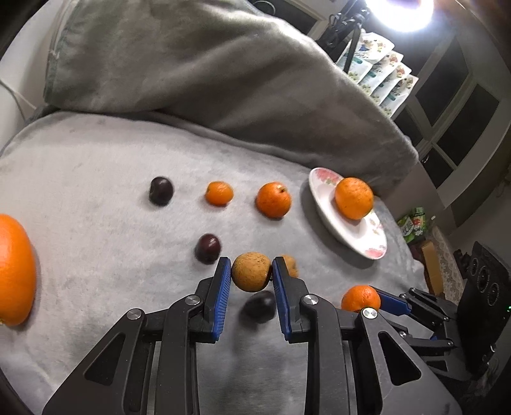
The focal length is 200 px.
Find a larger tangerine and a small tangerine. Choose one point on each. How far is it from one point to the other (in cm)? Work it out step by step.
Larger tangerine: pixel (273, 199), depth: about 21.2 cm
Small tangerine: pixel (219, 193), depth: about 19.3 cm
Difference across the image: about 5.6 cm
Depth difference = 21.2 - 19.3 = 1.9 cm
Distance = sqrt(difference across the image^2 + depth difference^2) = sqrt(5.6^2 + 1.9^2) = 5.9 cm
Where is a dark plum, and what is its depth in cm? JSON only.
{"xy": [259, 307], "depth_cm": 13.4}
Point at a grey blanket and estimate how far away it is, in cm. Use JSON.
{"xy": [95, 198], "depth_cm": 13.6}
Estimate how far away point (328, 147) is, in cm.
35.7
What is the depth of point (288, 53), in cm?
20.2
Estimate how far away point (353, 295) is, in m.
0.144
